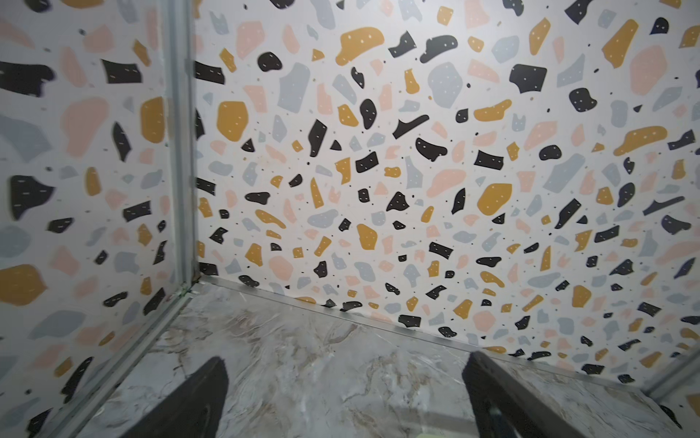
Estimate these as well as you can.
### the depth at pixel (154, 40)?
34.7 cm

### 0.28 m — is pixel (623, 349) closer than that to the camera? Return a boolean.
False

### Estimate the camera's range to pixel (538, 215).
47.8 cm

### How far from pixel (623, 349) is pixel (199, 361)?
94.9 cm

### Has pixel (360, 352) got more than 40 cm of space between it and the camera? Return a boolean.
True

